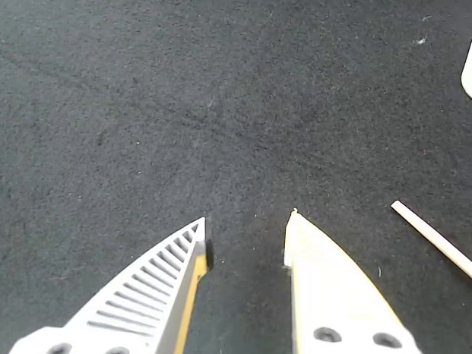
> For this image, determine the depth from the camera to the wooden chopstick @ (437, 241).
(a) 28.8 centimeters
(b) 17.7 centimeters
b
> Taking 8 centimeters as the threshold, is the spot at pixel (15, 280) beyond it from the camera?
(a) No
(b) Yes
b
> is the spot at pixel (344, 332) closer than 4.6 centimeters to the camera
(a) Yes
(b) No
b
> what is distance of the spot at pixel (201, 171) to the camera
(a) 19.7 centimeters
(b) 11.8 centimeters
a
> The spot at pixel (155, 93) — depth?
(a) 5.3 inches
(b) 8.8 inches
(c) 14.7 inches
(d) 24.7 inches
b
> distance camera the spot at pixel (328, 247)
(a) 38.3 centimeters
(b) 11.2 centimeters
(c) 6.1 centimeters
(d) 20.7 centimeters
b
